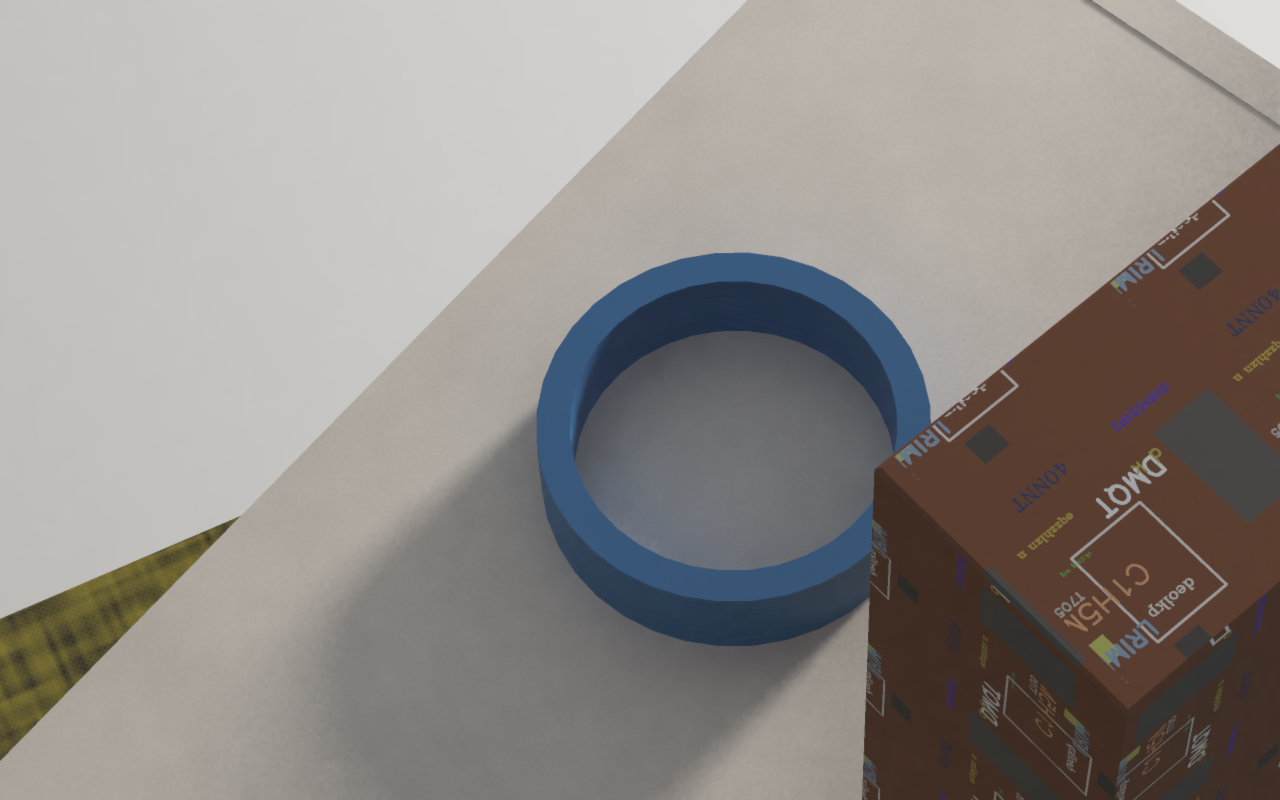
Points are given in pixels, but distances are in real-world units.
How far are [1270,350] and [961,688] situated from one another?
90 mm

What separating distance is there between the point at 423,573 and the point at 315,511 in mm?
31

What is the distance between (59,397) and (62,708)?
48.91 inches

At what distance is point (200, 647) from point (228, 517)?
1192 millimetres

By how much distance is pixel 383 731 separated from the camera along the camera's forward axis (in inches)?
39.51

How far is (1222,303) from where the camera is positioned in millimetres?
815

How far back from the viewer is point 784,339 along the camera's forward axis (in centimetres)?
104.9

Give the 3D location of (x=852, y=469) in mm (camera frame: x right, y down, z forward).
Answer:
(50, 16, 1032)

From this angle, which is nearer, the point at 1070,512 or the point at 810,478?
the point at 1070,512

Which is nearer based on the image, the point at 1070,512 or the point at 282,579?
the point at 1070,512

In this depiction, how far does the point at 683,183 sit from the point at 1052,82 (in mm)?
96

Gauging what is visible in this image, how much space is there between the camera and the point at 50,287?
2269 millimetres

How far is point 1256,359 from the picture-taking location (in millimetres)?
810

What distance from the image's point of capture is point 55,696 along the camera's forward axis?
4.502 ft

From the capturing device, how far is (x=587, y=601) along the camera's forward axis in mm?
1018

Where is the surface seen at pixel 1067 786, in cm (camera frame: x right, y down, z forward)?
(8.1, 7.3, 82.6)

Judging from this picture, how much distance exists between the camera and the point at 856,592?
3.306 feet

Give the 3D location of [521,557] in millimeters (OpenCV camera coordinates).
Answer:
(-28, 37, 1024)

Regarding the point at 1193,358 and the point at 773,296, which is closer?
the point at 1193,358

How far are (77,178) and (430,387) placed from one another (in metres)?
1.283

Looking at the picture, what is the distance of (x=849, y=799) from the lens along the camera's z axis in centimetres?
99.2
